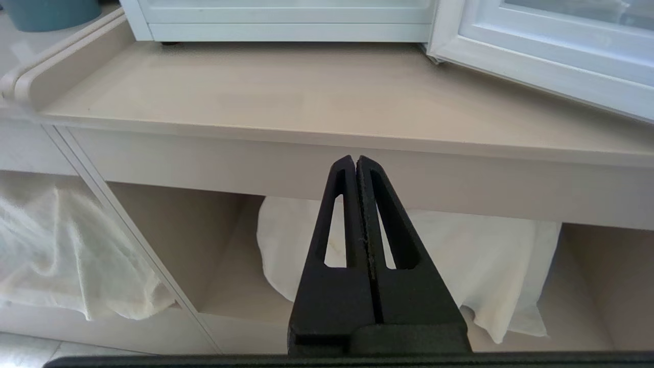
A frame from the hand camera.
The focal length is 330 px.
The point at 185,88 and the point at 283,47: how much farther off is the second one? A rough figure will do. 6 cm
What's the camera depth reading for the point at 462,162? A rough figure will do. 30 cm
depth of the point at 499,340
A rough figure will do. 62 cm
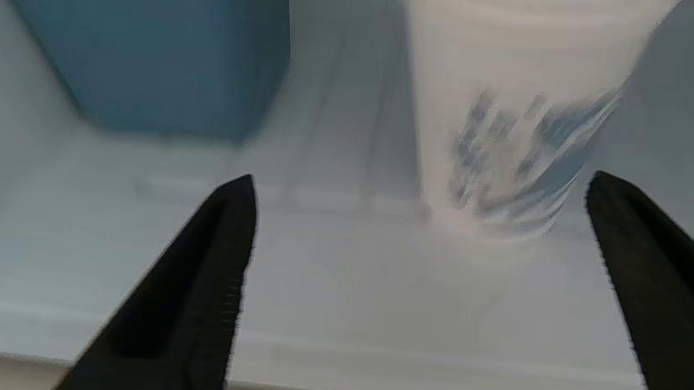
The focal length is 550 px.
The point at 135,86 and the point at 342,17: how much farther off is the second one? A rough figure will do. 8 cm
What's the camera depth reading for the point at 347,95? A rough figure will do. 27 cm
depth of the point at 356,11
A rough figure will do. 32 cm
